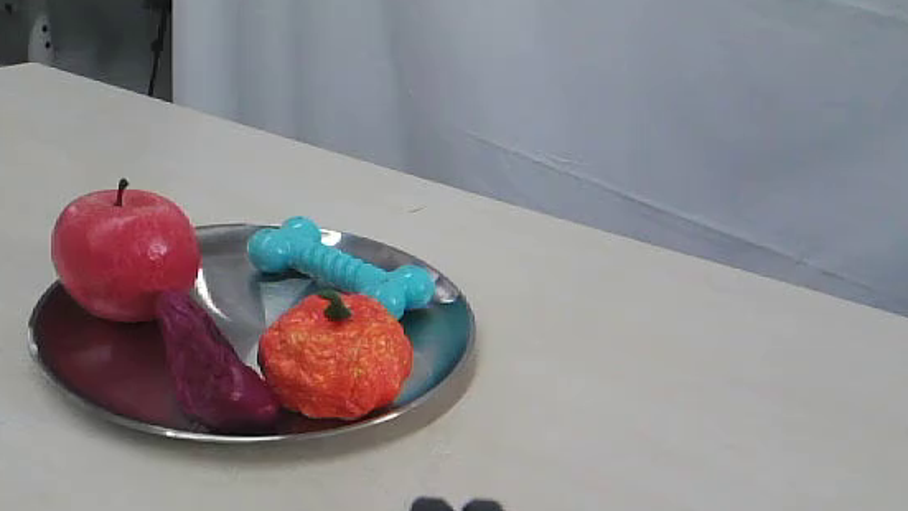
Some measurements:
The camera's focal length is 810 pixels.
If you cut the picture in two and binned the half with the red apple, which half, right or left, did you bin?
left
Pulling the red apple to centre it in the picture: is the leading edge its left or right side?
right
